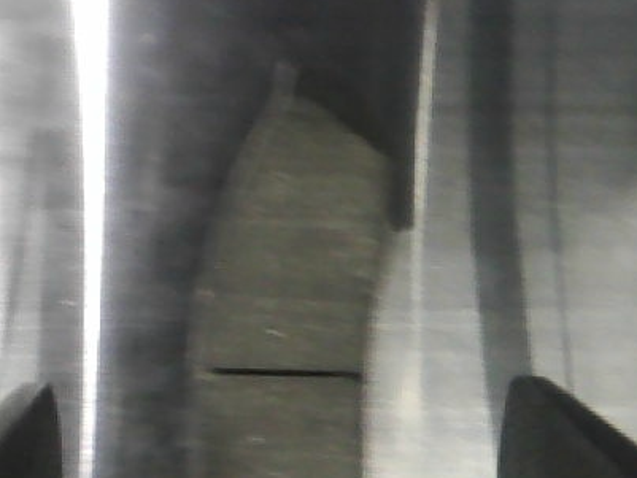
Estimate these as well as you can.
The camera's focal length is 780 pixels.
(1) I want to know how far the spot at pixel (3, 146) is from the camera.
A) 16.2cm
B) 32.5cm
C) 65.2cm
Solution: A
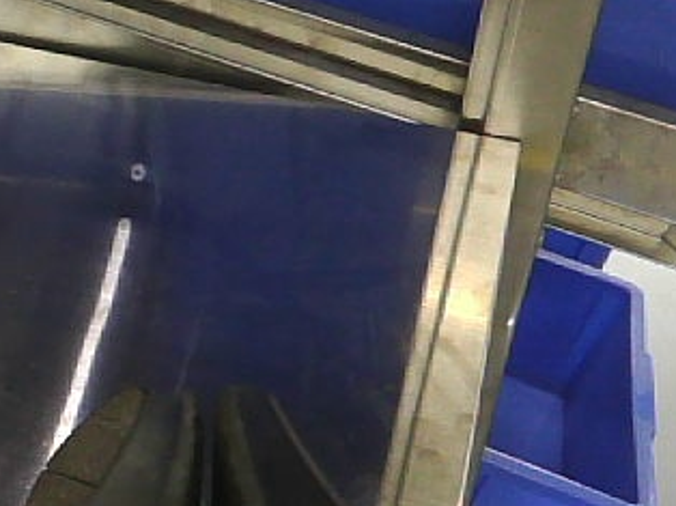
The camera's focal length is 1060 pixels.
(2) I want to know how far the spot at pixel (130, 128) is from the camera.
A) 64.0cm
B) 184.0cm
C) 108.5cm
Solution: A
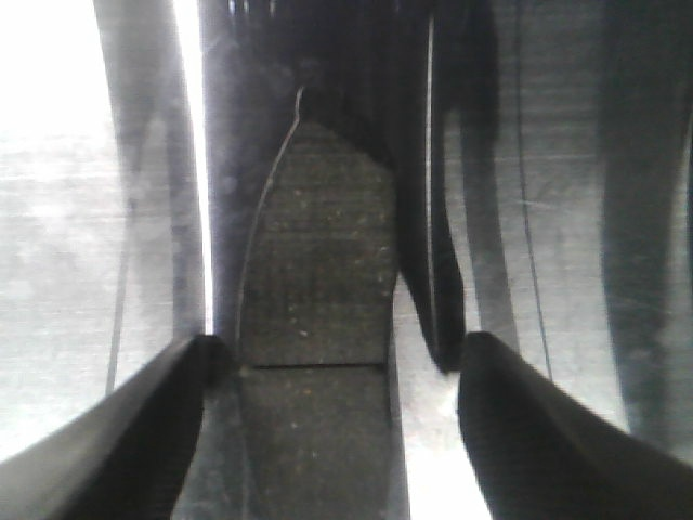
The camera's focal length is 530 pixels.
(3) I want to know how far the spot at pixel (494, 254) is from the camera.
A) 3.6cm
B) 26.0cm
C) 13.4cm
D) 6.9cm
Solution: C
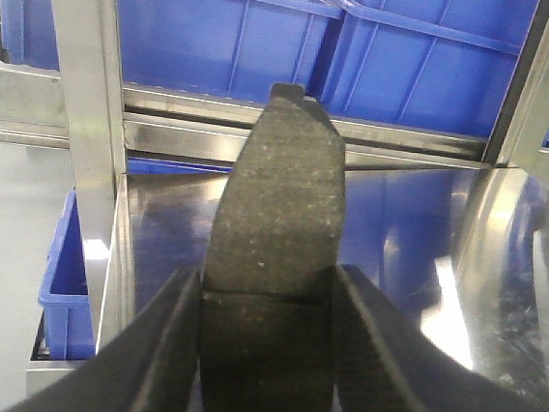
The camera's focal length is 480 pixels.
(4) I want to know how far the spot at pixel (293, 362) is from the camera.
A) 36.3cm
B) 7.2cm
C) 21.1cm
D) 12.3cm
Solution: D
